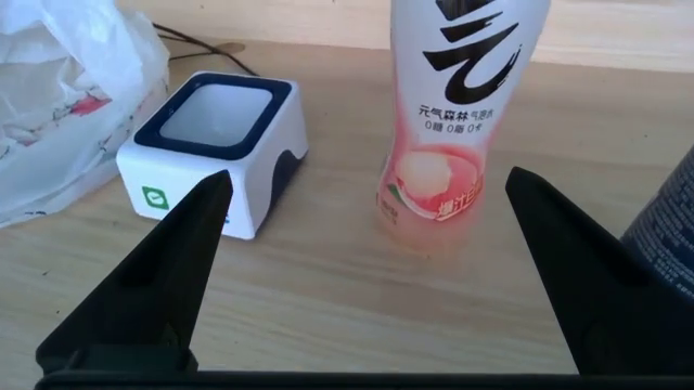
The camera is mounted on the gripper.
depth of the open white plastic shopping bag located at x=60, y=108 0.376m
Report the depth value at the spot at pixel x=20, y=52. 0.392m
Depth difference? the white barcode scanner located at x=217, y=152 vs. the pink drink bottle located at x=461, y=119. 0.051m
Distance of the dark blue tube located at x=670, y=222 from the lens? 0.175m
